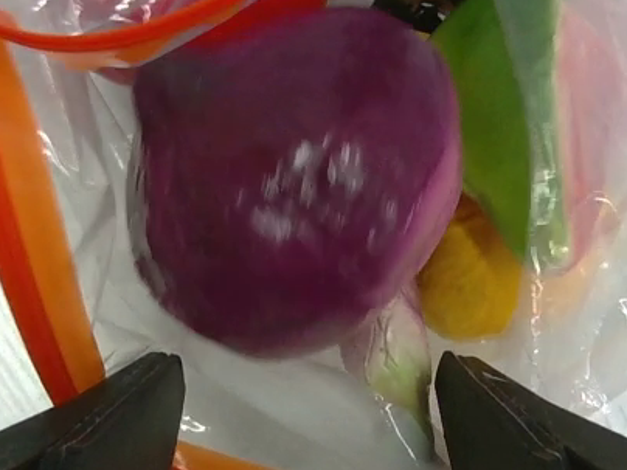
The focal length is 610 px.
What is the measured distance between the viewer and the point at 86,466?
8.6 centimetres

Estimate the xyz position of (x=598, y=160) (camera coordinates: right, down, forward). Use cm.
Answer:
(12.9, -3.4, 28.0)

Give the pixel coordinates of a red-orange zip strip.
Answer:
(3, 224)

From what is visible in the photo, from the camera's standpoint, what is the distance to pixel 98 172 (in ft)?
0.76

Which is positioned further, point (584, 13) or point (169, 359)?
point (584, 13)

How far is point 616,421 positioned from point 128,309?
0.21m

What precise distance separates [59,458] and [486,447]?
7.1 cm

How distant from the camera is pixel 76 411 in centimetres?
9.8

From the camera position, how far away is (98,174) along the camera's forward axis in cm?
23.2

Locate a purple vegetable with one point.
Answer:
[298, 176]

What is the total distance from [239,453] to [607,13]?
259 millimetres

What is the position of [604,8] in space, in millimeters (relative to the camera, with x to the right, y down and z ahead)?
(136, -106, 293)

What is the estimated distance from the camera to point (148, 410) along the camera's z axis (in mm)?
118

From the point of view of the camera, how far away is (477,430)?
0.369ft

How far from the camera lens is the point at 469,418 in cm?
11.8

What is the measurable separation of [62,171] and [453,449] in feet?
0.57

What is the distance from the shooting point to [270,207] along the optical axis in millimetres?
125

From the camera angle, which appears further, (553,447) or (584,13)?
(584,13)
